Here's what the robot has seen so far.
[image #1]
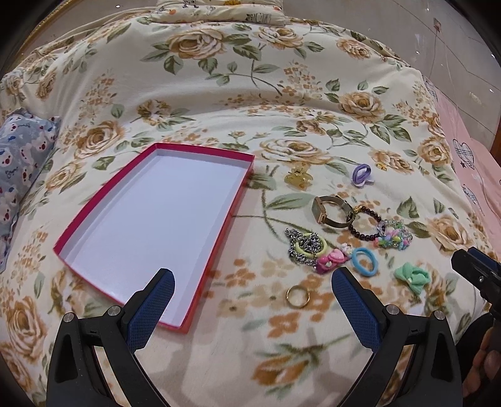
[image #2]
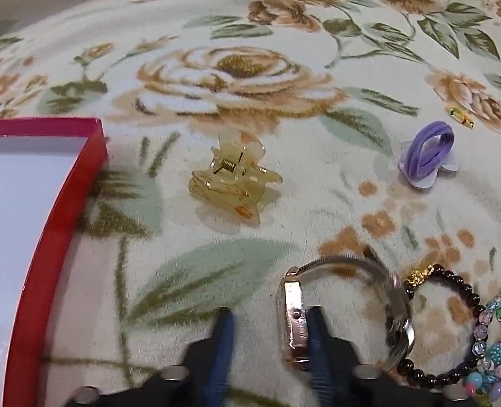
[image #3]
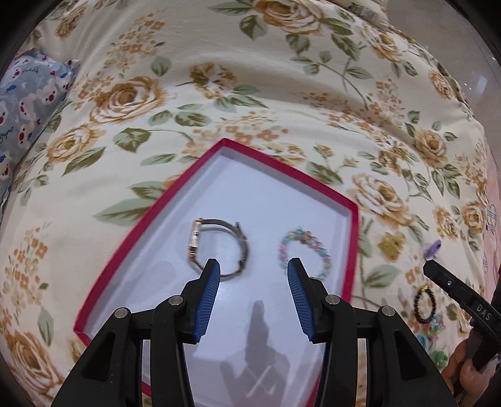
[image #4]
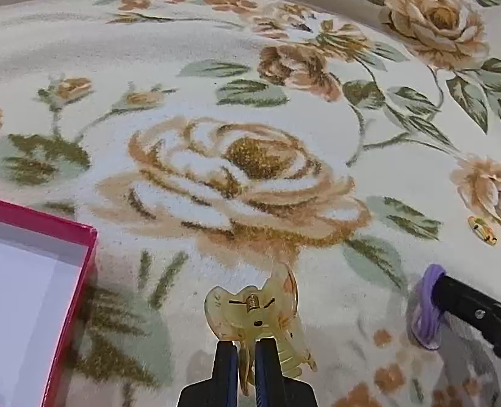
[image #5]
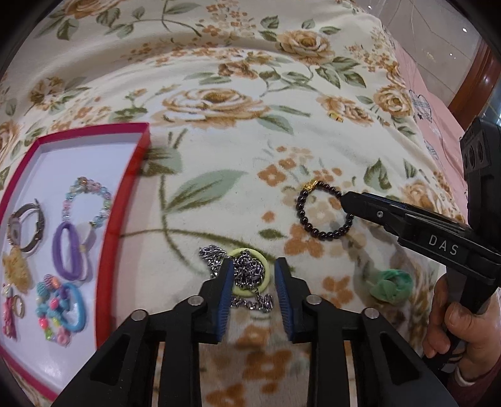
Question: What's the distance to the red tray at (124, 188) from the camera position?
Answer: 13.9 cm

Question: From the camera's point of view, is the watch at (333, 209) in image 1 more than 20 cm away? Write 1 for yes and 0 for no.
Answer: 1

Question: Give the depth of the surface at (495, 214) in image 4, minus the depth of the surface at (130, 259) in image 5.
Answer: 15.1 cm

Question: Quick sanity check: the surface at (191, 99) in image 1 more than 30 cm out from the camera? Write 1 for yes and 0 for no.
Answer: 1

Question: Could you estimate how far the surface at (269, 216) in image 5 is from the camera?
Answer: 16.8 cm

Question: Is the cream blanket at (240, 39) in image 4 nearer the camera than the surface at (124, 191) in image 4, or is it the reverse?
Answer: the surface at (124, 191) in image 4

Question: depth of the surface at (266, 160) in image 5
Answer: 20.2 cm

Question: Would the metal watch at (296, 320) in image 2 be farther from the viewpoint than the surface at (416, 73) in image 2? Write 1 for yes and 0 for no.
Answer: 0

